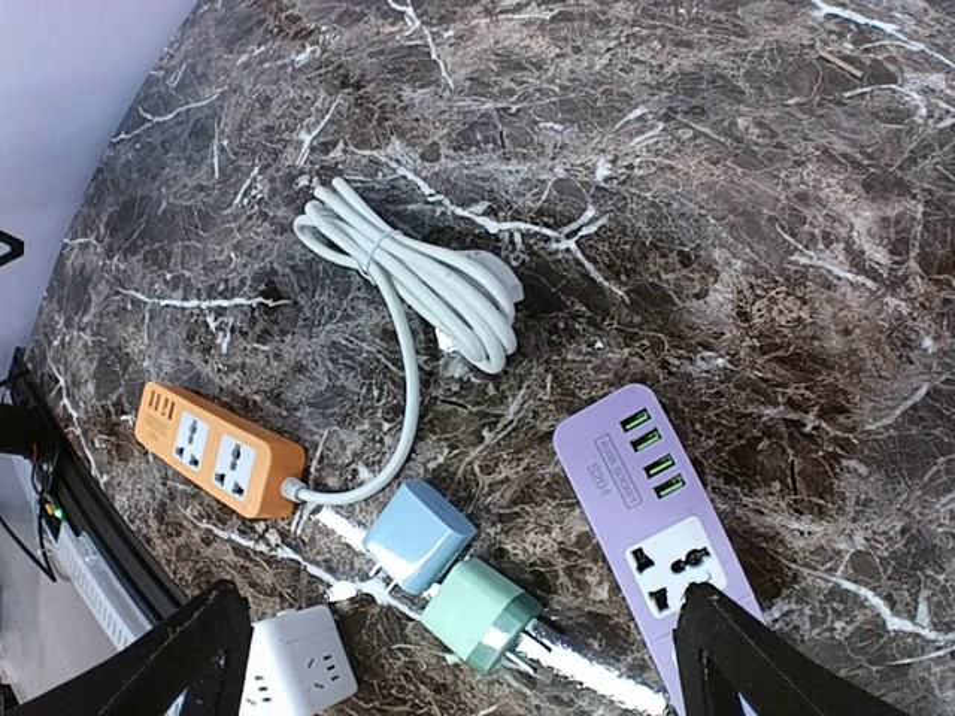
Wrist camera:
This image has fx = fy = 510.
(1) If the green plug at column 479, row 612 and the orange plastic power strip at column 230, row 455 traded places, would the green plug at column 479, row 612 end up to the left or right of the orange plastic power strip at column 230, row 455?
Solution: Left
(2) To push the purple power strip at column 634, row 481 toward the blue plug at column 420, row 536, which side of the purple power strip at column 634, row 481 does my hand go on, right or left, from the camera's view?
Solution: Right
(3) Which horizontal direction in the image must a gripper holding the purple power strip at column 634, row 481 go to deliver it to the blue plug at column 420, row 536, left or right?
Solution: Left
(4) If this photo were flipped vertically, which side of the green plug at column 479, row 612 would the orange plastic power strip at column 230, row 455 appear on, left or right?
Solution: Left
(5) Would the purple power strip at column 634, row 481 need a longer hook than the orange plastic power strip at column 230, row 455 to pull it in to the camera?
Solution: No
